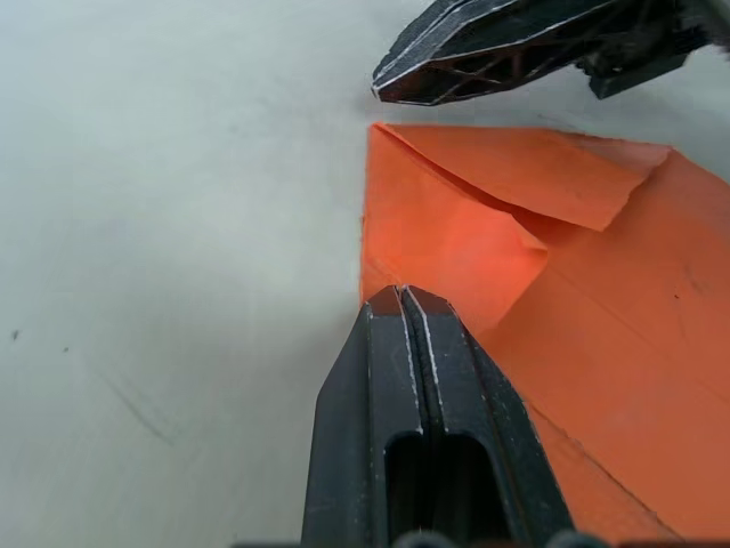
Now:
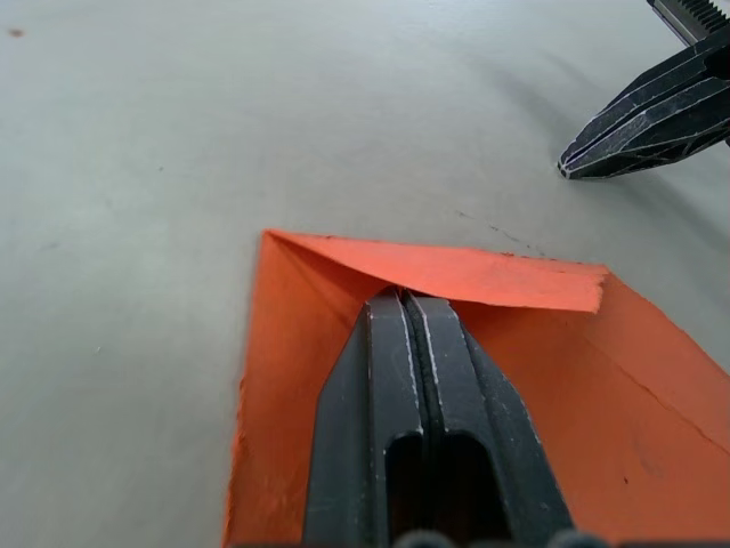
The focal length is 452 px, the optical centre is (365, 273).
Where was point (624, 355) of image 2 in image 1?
[688, 216]
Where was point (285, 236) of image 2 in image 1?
[396, 125]
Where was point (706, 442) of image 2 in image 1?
out of view
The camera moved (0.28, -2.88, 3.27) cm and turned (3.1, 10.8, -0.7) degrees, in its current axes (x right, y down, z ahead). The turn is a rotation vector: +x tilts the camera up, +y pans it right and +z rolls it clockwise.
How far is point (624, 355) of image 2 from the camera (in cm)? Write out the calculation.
In image 1: (688, 216)
Lens distortion: small
Corrected for the turn = (688, 216) rotated by (-3.1, -10.8, 0.7) degrees = (573, 248)
Shift in y = 248 - 355 = -107 px
Pixels from centre = 248 - 273 = -25 px
Depth = (focal length × move down - pixels from centre × move ahead) / shift = (452 × (-2.88) - (-25) × 3.27) / (-107) = (-1301.76 - (-81.75)) / (-107) = -1220.01 / (-107) = 11.4 cm
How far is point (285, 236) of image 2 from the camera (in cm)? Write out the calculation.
In image 1: (396, 125)
Lens distortion: small
Corrected for the turn = (396, 125) rotated by (-3.1, -10.8, 0.7) degrees = (312, 151)
Shift in y = 151 - 236 = -85 px
Pixels from centre = 151 - 273 = -122 px
Depth = (focal length × move down - pixels from centre × move ahead) / shift = (452 × (-2.88) - (-122) × 3.27) / (-85) = (-1301.76 - (-398.94)) / (-85) = -902.82 / (-85) = 10.6 cm
